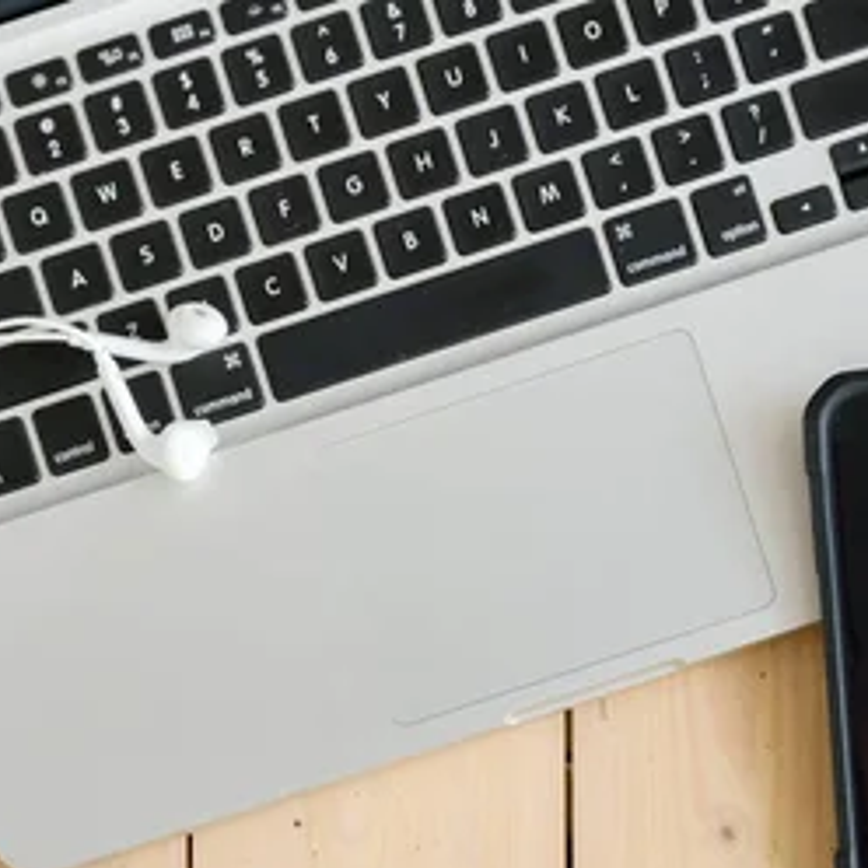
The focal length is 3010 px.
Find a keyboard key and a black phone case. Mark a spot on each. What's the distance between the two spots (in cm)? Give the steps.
Keyboard key: at (435, 313), depth: about 77.5 cm
Black phone case: at (838, 645), depth: about 78.7 cm
Difference in the image plane: about 13.5 cm
Depth difference = 78.7 - 77.5 = 1.2 cm
Straight-line distance = sqrt(difference in the image plane^2 + depth difference^2) = sqrt(13.5^2 + 1.2^2) = 13.6 cm
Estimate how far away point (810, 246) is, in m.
0.775
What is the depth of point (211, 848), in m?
0.815
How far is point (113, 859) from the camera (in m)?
0.814
